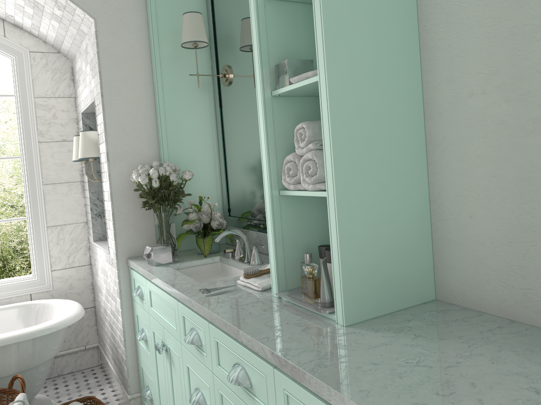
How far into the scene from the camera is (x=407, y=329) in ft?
4.96

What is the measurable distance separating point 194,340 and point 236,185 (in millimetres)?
1397

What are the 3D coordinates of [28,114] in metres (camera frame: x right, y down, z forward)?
(-2.05, -0.58, 3.96)

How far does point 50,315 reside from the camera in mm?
3641

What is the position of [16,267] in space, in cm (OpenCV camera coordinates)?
(-457, 151, 840)

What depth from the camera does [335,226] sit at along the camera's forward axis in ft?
5.16

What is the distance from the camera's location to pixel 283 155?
198 centimetres

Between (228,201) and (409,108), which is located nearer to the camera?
(409,108)

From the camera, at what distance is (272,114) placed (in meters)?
1.95

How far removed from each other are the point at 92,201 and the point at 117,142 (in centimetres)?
102

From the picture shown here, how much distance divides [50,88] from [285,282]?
122 inches

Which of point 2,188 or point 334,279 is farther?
point 2,188

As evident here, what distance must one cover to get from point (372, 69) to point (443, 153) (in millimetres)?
401

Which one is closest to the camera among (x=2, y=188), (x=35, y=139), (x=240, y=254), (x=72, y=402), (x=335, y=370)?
(x=335, y=370)

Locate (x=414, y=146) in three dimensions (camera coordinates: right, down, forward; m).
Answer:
(0.54, -0.14, 1.74)

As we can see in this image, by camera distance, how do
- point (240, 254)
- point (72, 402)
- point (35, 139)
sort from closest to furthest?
point (240, 254) → point (72, 402) → point (35, 139)

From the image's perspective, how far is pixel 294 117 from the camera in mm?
2007

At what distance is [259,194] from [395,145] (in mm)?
1396

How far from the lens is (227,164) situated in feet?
11.0

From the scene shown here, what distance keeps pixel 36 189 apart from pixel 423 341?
3594mm

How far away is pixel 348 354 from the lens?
1.35 metres

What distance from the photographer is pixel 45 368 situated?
327 centimetres

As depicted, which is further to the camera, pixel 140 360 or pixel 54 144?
pixel 54 144
